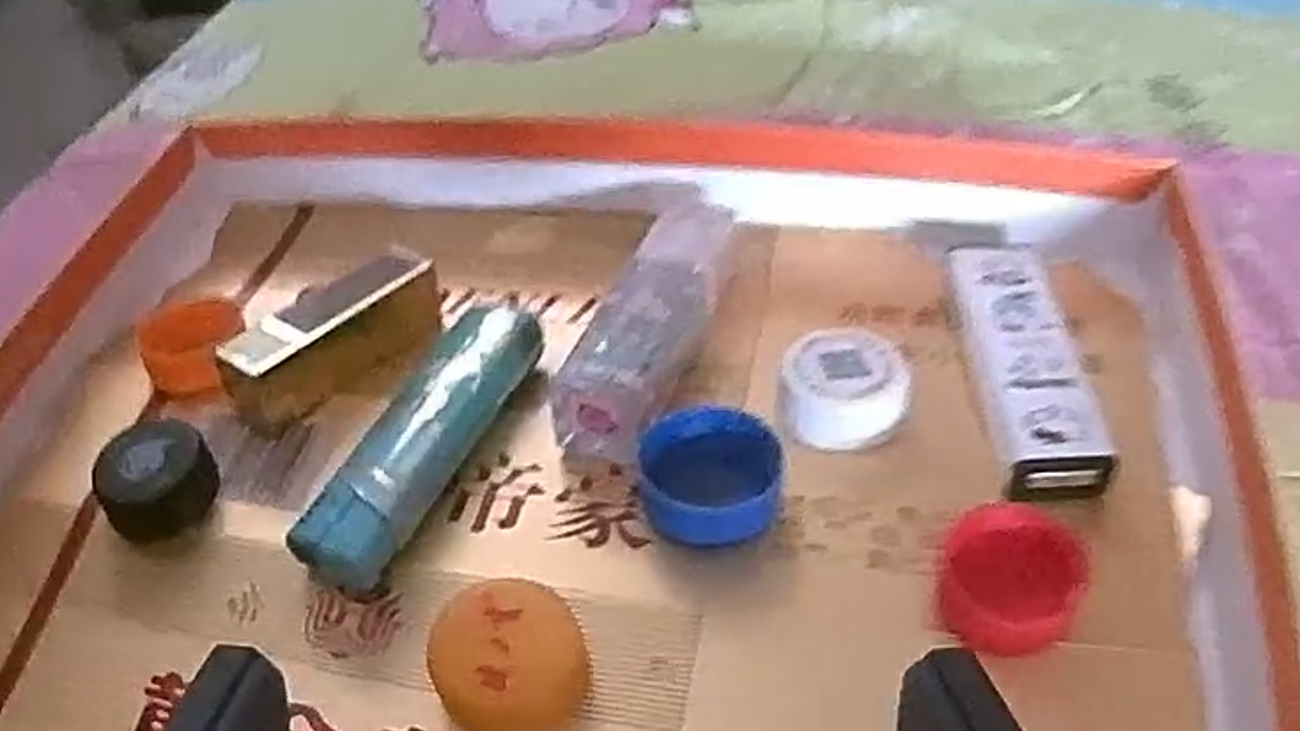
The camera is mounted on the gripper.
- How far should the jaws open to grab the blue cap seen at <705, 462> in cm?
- That'd be about 3.0 cm.
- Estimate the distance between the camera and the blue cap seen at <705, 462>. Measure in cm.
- That's 23.3 cm.
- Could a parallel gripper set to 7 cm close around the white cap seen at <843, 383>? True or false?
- True.
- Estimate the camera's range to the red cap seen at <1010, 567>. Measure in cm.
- 20.4 cm from the camera.
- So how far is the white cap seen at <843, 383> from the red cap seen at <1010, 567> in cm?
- Somewhere around 5.7 cm.
